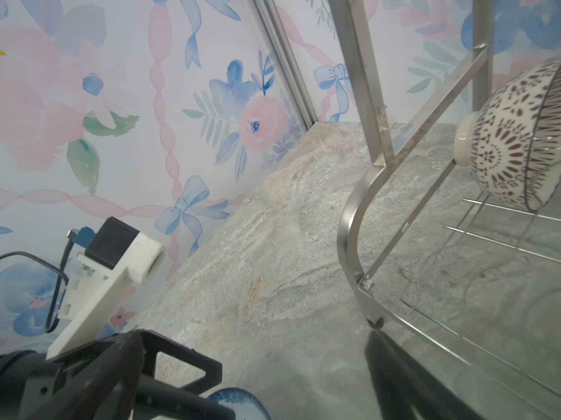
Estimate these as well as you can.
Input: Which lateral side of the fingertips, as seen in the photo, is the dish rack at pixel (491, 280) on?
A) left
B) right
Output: B
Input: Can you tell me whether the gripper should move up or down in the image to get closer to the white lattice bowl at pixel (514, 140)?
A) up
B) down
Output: A
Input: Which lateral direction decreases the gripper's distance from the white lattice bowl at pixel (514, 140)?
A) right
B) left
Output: A
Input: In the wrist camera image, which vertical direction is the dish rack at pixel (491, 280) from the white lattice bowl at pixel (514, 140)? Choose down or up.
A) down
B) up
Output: A
